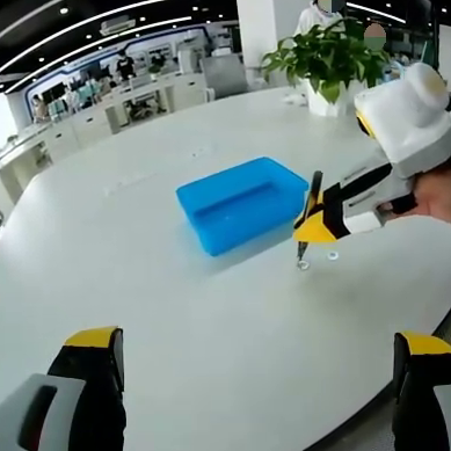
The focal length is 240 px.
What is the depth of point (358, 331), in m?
0.22
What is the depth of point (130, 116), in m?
3.75
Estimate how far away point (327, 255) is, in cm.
30.2
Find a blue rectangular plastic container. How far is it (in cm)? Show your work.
Location: (238, 203)
Edges: (192, 224), (296, 174)
Size in pixels = sqrt((296 - 192)^2 + (224 - 174)^2) = 115 px
Real size ≈ 17.9 cm
Distance = focal length * real size / size in pixels = 240 * 17.9 / 115 = 37.4 cm
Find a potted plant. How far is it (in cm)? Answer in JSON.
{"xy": [331, 57], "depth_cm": 53.0}
